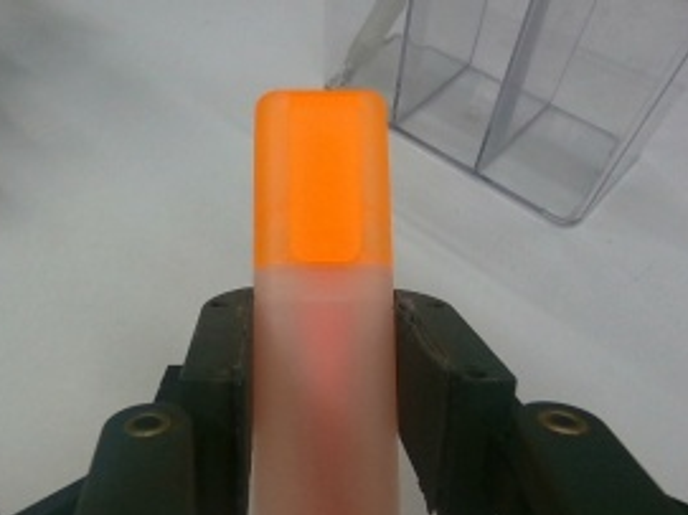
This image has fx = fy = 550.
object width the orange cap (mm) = 23
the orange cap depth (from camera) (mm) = 93
